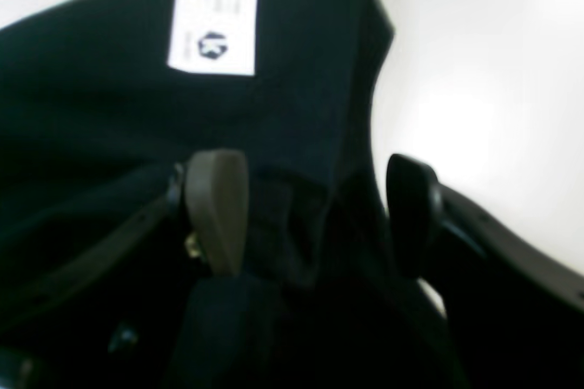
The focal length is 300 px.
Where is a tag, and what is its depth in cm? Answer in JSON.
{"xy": [213, 28], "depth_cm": 12.2}
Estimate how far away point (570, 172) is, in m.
0.14
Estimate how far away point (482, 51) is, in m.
0.14
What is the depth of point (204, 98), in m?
0.12
